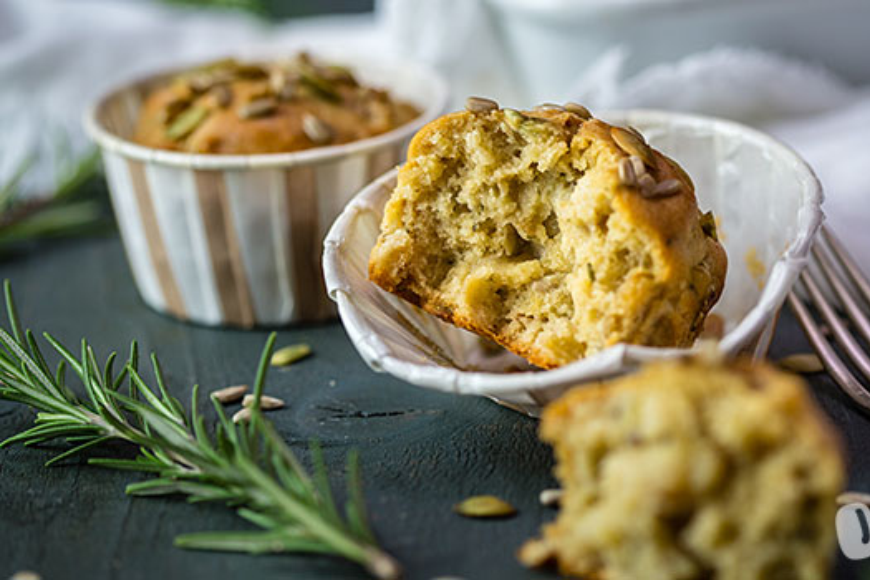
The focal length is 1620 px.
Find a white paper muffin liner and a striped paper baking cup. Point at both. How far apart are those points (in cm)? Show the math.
White paper muffin liner: at (726, 186), depth ≈ 29.1 cm
Striped paper baking cup: at (242, 207), depth ≈ 29.4 cm
Gap in the image plane ≈ 8.8 cm
Depth gap = 29.4 - 29.1 = 0.3 cm
Distance = √(gap in the image plane² + depth gap²) = √(8.8² + 0.3²) = 8.8 cm
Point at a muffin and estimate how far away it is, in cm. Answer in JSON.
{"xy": [549, 234], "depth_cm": 25.4}
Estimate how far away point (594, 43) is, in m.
0.345
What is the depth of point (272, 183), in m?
0.291
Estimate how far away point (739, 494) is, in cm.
20.4
